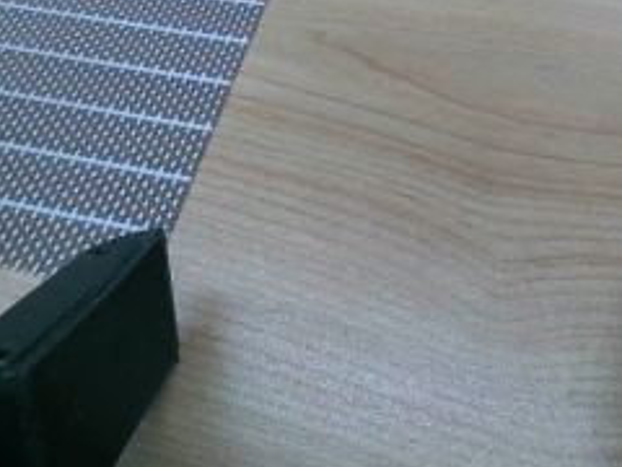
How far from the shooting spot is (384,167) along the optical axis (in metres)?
0.115

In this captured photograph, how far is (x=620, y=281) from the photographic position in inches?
3.90

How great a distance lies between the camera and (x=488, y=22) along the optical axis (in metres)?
0.130

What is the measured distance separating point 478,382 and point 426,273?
0.071ft

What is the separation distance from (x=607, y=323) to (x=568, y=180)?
30mm

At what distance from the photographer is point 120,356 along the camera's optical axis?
0.243ft

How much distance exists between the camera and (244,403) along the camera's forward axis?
0.320 ft

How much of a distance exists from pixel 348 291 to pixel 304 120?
40 mm

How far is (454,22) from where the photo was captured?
0.429ft

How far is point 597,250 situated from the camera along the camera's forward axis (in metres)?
0.102

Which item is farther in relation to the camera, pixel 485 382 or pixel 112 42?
pixel 112 42

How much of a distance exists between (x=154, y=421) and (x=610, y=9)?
13.5cm

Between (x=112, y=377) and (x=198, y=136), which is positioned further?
(x=198, y=136)

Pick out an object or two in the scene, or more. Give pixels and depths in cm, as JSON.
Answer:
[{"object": "placemat", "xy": [11, 73], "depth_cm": 13.5}]

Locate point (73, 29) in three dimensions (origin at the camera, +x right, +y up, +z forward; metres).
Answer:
(-0.056, 0.049, 0.140)

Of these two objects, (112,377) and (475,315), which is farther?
(475,315)

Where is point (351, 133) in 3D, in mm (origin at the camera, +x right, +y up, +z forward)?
(9, 21, 119)

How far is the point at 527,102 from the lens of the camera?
0.119 m
